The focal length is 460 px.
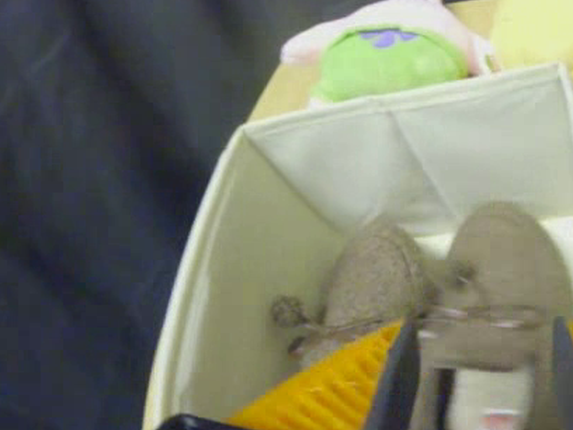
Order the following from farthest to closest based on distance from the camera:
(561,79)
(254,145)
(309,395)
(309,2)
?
(309,2) → (254,145) → (561,79) → (309,395)

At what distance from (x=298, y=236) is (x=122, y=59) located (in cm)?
58.3

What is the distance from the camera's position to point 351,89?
1.242 feet

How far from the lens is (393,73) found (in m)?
0.36

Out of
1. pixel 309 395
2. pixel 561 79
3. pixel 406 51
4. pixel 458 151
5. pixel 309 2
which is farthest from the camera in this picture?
pixel 309 2

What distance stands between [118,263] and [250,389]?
61.4 cm

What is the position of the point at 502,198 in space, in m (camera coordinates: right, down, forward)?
(0.125, -0.010, 0.247)

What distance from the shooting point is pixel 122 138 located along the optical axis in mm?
751

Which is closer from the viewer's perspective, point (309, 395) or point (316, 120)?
point (309, 395)

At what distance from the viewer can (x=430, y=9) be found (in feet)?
1.25

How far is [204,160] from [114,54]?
0.29 m

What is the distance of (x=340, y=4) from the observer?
0.73 m

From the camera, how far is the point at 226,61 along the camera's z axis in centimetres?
81.5

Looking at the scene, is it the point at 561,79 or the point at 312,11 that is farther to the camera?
the point at 312,11

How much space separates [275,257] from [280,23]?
678mm

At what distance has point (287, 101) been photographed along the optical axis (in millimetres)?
566

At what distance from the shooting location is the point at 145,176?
802 millimetres

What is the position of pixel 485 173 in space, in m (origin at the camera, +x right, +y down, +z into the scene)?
(0.110, -0.026, 0.238)

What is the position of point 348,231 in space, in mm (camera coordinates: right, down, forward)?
(45, 13, 334)

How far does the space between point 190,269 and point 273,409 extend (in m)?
0.14

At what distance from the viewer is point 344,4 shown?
72.7cm

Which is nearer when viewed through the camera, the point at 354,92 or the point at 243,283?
the point at 243,283
